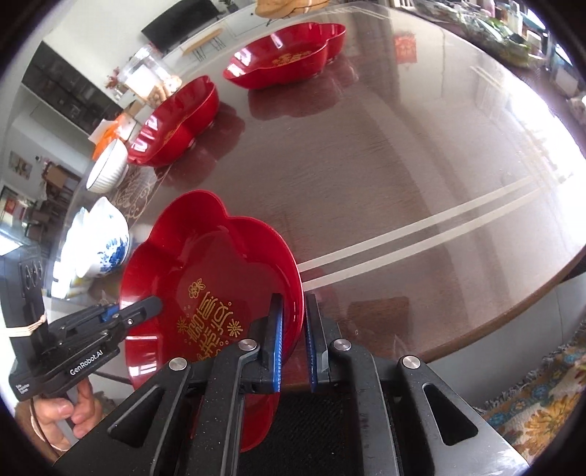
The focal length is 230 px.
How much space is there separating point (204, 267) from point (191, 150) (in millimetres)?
176

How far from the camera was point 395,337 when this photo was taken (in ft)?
0.38

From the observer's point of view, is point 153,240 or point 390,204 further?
point 153,240

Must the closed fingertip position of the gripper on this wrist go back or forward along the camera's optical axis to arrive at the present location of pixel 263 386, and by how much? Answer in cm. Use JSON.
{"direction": "back", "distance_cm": 6.3}

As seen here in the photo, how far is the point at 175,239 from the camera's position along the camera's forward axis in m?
0.18

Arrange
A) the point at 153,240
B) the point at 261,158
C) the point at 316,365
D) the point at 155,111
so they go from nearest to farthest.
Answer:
the point at 316,365 < the point at 153,240 < the point at 261,158 < the point at 155,111

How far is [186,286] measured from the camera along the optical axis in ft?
0.58

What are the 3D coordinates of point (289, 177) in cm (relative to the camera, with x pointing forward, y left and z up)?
(18.2, 0.0, 5.4)

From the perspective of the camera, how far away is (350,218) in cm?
15.1

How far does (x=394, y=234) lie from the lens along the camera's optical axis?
0.446 ft

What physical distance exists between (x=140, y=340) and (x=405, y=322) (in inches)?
8.17

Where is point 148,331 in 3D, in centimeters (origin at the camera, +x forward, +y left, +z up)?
(16.6, 12.8, -8.1)

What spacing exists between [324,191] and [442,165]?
0.10 m

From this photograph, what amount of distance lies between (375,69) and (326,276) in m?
0.24

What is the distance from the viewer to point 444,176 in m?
0.13

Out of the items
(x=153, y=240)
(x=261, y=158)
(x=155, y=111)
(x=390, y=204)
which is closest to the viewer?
(x=390, y=204)

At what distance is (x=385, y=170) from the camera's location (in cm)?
15.2

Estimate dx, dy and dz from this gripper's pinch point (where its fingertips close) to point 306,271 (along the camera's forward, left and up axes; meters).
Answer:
(0.022, -0.010, 0.017)

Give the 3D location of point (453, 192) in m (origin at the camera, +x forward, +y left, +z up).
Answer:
(0.127, -0.116, 0.035)

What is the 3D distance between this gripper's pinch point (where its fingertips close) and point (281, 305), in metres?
0.02

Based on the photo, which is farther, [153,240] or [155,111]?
[155,111]

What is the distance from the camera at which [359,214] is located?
14.9 cm

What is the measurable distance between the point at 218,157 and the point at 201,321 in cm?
17.1

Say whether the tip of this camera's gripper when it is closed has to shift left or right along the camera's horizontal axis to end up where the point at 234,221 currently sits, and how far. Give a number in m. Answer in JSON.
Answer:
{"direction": "left", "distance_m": 0.036}

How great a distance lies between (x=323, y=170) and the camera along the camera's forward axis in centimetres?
17.2

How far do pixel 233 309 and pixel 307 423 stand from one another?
97mm

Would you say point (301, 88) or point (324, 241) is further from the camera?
point (301, 88)
